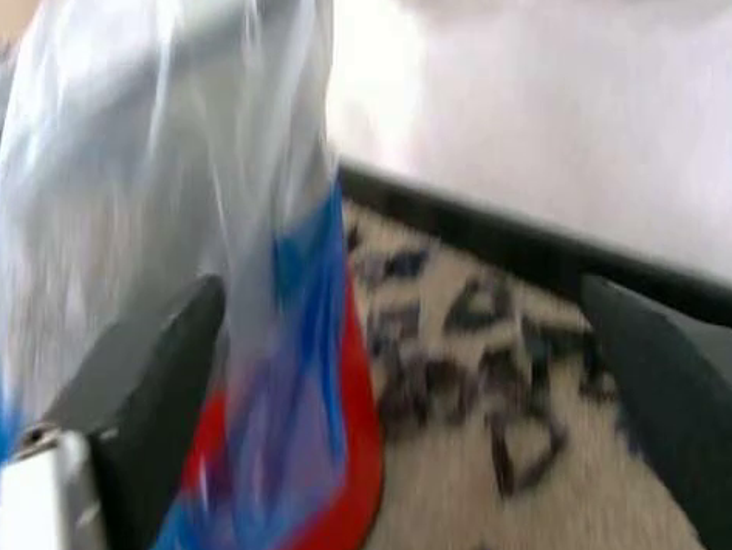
depth of the point at (584,471)	13.1 inches
lens-to-point at (667,22) distance	12.1 inches
distance camera to the point at (591,146)	15.1 inches
